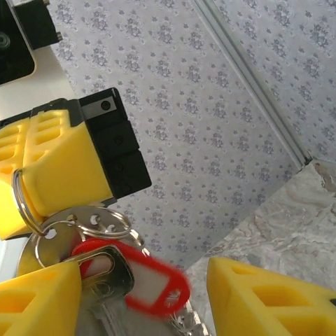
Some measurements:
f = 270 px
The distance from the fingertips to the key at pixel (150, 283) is 1.0 centimeters.
